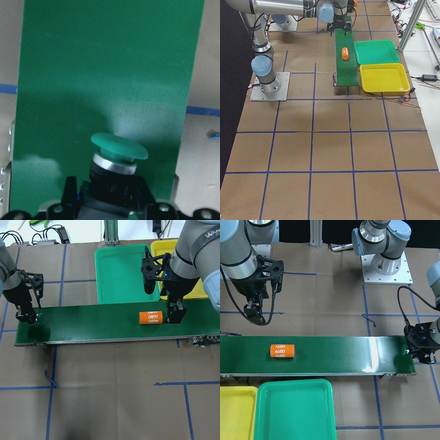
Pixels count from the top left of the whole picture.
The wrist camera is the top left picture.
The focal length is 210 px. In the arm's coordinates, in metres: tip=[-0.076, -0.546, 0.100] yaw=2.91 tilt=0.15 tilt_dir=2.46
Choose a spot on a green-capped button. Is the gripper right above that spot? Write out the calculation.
Green-capped button: pixel (119, 148)
Where the gripper would land: (106, 187)
Gap right in the picture ~ 0.009 m
Gap up in the picture ~ 0.032 m
Picture right, in the arm's axes = (cos(yaw), sin(yaw)) = (cos(2.91), sin(2.91)) = (-0.973, 0.230)
Picture up, in the arm's axes = (-sin(yaw), cos(yaw)) = (-0.230, -0.973)
Move = gap right * picture right + gap up * picture up = 0.009 * (-0.973, 0.230) + 0.032 * (-0.230, -0.973) = (-0.016, -0.029) m
New position = tip + move = (-0.076, -0.546) + (-0.016, -0.029) = (-0.092, -0.575) m
Length of the move = sqrt((-0.016)**2 + (-0.029)**2) = 0.033 m
Lined up (within 0.02 m)? 0.033 >= 0.02, so no
